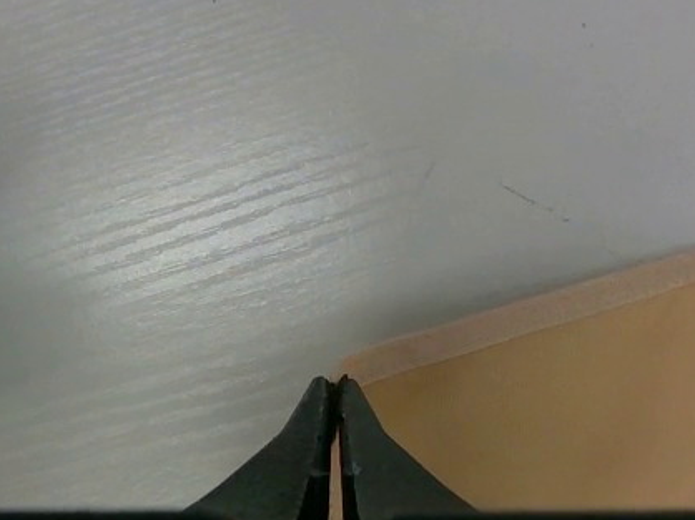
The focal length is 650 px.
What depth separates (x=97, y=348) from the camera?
0.16 m

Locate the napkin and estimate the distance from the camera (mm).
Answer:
(642, 439), 166 mm

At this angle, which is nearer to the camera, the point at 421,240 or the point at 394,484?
the point at 394,484

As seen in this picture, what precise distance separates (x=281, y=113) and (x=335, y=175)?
0.02 meters

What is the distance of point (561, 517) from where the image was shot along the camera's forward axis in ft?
0.11

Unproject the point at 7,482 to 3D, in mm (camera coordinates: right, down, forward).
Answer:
(-87, 57, 161)

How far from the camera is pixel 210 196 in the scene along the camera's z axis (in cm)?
16.5

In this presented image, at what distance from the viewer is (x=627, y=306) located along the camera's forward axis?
0.550 feet

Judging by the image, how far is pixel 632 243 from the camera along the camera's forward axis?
16.8cm

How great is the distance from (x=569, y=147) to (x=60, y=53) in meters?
0.13

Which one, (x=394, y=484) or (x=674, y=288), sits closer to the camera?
(x=394, y=484)

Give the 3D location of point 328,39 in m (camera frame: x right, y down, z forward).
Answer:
(-0.005, -0.056, 0.168)

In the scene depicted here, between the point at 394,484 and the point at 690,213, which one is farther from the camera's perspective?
the point at 690,213

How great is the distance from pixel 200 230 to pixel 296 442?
0.264 ft

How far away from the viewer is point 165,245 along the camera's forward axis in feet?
0.54

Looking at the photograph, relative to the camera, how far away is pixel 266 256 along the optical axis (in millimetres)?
165

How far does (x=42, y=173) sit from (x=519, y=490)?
0.15 meters

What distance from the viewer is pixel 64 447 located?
6.37 inches
